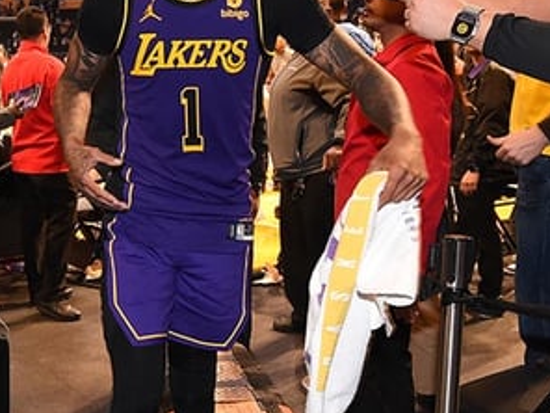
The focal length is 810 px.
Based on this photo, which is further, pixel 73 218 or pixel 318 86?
pixel 73 218

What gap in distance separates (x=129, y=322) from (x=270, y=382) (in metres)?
2.04

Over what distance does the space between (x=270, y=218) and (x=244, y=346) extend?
4.14 m

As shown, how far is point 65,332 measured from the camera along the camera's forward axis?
5.31 meters

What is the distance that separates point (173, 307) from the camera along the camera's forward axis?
2.68 metres

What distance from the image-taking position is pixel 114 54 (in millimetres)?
2658

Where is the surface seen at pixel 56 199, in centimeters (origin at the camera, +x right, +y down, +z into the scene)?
(-153, -5, 551)

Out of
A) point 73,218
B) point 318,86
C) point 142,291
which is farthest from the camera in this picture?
point 73,218

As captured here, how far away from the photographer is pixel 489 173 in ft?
17.6

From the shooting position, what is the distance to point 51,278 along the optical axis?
570cm

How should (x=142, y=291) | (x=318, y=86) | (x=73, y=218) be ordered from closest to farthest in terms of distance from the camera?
(x=142, y=291) → (x=318, y=86) → (x=73, y=218)

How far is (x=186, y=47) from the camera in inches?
102

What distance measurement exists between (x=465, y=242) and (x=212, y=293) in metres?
0.84

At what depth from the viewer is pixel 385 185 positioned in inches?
90.2

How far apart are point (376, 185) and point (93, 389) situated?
2731 millimetres

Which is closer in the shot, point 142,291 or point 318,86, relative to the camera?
point 142,291

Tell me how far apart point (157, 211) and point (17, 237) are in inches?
171

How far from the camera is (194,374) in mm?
2725

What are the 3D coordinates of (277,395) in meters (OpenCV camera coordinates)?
(0.00, 0.97, 4.26)

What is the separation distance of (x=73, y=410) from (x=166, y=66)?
2309 mm

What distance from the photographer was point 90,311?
18.8 feet

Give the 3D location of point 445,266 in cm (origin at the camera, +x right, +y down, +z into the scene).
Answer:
(44, 16, 223)
